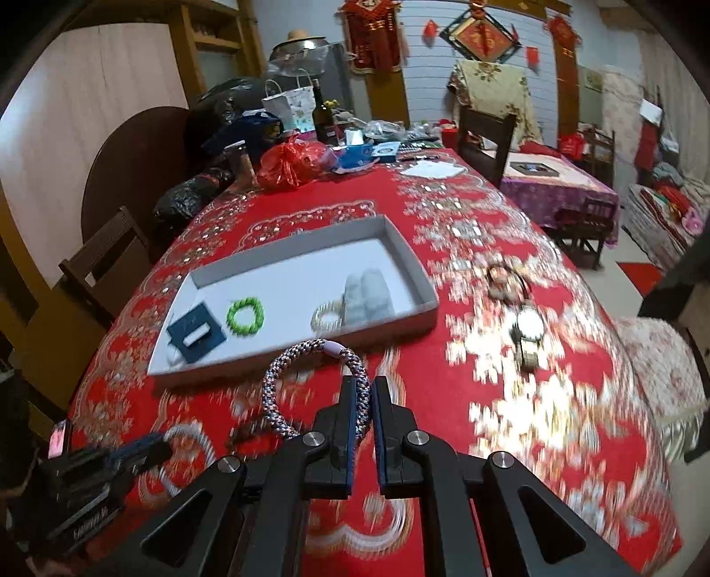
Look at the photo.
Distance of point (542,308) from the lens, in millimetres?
263 millimetres

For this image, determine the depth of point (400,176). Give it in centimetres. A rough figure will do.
63 centimetres

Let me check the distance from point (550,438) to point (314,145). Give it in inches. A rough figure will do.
35 inches

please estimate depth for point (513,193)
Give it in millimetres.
1407 millimetres

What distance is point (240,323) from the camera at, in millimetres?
326 millimetres

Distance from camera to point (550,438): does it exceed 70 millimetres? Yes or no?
Yes

